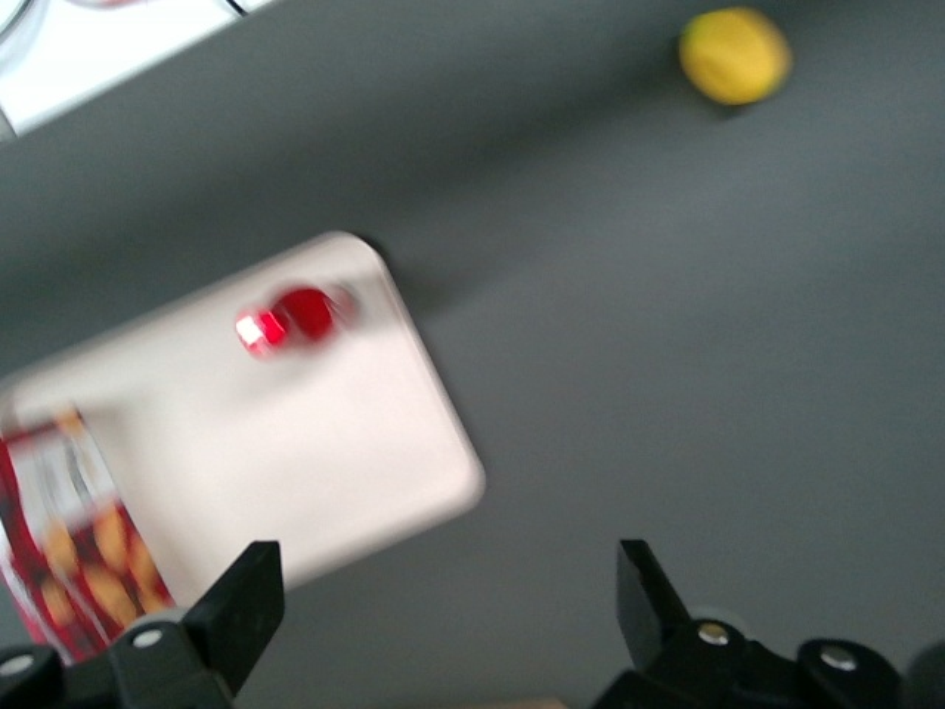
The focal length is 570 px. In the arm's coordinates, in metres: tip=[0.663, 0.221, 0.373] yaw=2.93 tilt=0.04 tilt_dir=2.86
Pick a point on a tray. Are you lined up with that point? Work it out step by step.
Tray: at (327, 445)
Going straight down, the gripper lands at: (454, 360)
Gap right in the image ≈ -0.122 m
Gap up in the image ≈ -0.076 m
Image right, in the arm's axes = (cos(yaw), sin(yaw)) = (cos(2.93), sin(2.93)) = (-0.978, 0.210)
Image up, in the arm's axes = (-sin(yaw), cos(yaw)) = (-0.210, -0.978)
Move = gap right × image right + gap up × image up = -0.122 × (-0.978, 0.210) + (-0.076) × (-0.210, -0.978) = (0.135, 0.049) m
Target = tip + move = (0.663, 0.221) + (0.135, 0.049) = (0.798, 0.270) m
Length of the move = √(0.135² + 0.049²) = 0.144 m
Lined up (within 0.02 m)? 0.144 ≥ 0.02, so no
